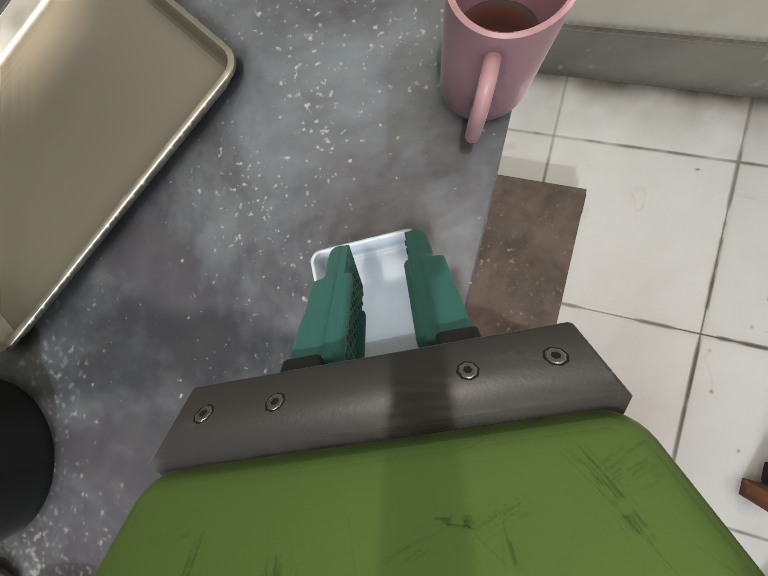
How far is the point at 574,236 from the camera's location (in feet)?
2.010

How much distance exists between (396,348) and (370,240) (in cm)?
9.7

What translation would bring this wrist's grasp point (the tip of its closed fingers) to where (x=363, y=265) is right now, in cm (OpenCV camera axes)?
(-1.8, -0.6, 10.6)

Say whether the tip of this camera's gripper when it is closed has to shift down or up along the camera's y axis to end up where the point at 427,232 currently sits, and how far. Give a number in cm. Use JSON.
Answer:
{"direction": "up", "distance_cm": 3.5}

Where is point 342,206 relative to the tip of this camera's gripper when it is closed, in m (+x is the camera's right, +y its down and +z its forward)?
(-0.038, -0.062, 0.114)

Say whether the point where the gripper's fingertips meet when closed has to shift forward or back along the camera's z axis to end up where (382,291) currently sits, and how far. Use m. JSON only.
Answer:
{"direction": "forward", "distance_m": 0.103}

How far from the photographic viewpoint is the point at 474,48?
0.183 metres

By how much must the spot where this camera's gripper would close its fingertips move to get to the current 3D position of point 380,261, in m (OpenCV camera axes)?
(-0.002, -0.009, 0.104)

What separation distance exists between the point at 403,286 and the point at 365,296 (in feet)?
0.116

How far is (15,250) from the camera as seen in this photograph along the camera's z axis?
1.024 ft

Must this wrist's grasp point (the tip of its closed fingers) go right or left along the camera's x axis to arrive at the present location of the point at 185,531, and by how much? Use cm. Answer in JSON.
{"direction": "left", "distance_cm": 3.2}

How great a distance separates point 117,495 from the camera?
0.934ft

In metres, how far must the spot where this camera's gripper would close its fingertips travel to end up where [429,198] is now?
0.130

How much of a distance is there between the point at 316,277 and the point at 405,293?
0.078 m

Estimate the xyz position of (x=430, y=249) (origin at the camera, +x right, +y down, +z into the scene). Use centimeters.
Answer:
(2.0, -1.7, 12.6)

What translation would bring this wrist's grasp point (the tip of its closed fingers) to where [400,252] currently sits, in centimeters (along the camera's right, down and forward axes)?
(1.6, -1.7, 10.2)

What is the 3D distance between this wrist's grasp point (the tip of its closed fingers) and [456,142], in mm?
168

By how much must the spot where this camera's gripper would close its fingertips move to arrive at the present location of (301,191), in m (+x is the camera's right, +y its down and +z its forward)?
(-0.078, -0.078, 0.120)

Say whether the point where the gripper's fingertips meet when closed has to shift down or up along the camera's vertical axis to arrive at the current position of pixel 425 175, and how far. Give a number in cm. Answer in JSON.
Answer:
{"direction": "up", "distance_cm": 8.7}

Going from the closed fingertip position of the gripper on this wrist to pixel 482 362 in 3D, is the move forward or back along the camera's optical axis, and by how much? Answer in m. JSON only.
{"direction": "back", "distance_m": 0.092}
